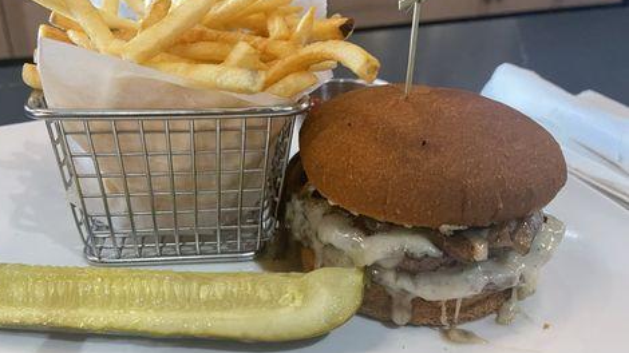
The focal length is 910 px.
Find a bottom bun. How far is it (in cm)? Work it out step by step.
Pixel: (422, 306)
Edges: (304, 266), (494, 312)
Span in the image = √((494 − 304)² + (312 − 266)²) = 195 px
Actual span ≈ 8.0 cm
Distance = focal length × actual span / span in the image = 910 × 8.0 / 195 = 37.3 cm
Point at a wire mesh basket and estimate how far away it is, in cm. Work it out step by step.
Pixel: (170, 178)
Edges: (60, 173), (283, 181)
Span in the image = √((283 − 60)² + (181 − 173)²) = 223 px
Actual span ≈ 9.8 cm
Distance = focal length × actual span / span in the image = 910 × 9.8 / 223 = 40.0 cm
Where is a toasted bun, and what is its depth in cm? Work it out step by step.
Pixel: (428, 157)
Edges: (300, 143), (565, 173)
Span in the image = √((565 − 300)² + (173 − 143)²) = 267 px
Actual span ≈ 10.6 cm
Distance = focal length × actual span / span in the image = 910 × 10.6 / 267 = 36.1 cm
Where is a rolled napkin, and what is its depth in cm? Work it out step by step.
Pixel: (573, 125)
Edges: (498, 67), (628, 170)
Span in the image = √((628 − 498)² + (170 − 67)²) = 166 px
Actual span ≈ 8.8 cm
Distance = focal length × actual span / span in the image = 910 × 8.8 / 166 = 48.2 cm
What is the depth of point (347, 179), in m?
0.36
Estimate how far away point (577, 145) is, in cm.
47.9
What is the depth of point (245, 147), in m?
0.39
